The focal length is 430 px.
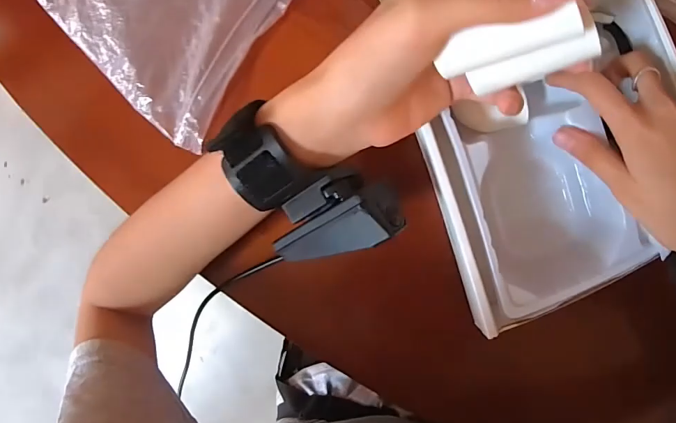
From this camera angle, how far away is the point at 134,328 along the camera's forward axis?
246 millimetres

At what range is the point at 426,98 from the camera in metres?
0.191

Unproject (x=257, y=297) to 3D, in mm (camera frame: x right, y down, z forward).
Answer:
(-53, 59, 281)

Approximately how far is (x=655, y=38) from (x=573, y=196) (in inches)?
4.63

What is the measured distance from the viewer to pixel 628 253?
8.13 inches

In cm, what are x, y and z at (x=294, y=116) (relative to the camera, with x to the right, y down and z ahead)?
(-1.9, -4.0, 17.8)

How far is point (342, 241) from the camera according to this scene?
0.215 m

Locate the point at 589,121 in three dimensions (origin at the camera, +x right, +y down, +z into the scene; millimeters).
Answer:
(137, -44, 200)

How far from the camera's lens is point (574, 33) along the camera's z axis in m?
0.130

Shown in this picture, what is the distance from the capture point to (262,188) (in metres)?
0.196

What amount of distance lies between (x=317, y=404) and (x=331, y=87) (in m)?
0.352

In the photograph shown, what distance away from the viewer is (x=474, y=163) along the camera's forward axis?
0.216m

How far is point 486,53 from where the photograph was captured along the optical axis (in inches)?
5.91

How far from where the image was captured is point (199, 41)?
26.2cm
